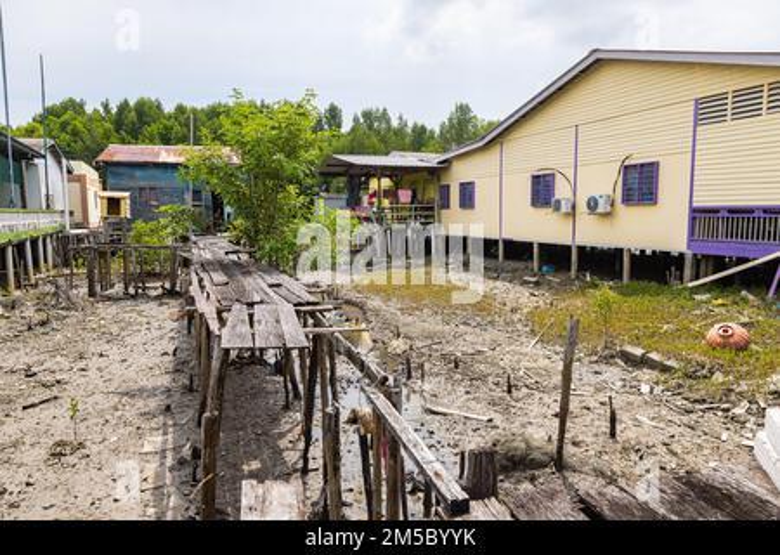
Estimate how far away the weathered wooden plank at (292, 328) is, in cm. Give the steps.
Edges: (286, 303), (297, 348)
Actual size ≈ 39.7 cm
Size in pixels = √((297 − 286)² + (348 − 303)²) = 46 px
Focal length ≈ 570 px
Depth = focal length × actual size / size in pixels = 570 × 39.7 / 46 = 491.9 cm
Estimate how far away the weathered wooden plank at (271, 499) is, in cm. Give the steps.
Edges: (240, 499), (302, 499)
Actual size ≈ 34.1 cm
Size in pixels = 302 − 240 = 62 px
Depth = focal length × actual size / size in pixels = 570 × 34.1 / 62 = 313.5 cm
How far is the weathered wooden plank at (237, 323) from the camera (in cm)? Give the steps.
Edges: (237, 302), (237, 349)
Actual size ≈ 39.0 cm
Size in pixels = 349 − 302 = 47 px
Depth = focal length × actual size / size in pixels = 570 × 39.0 / 47 = 473.0 cm
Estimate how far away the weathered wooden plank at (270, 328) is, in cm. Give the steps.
Edges: (265, 303), (269, 348)
Actual size ≈ 38.6 cm
Size in pixels = √((269 − 265)² + (348 − 303)²) = 45 px
Depth = focal length × actual size / size in pixels = 570 × 38.6 / 45 = 488.9 cm
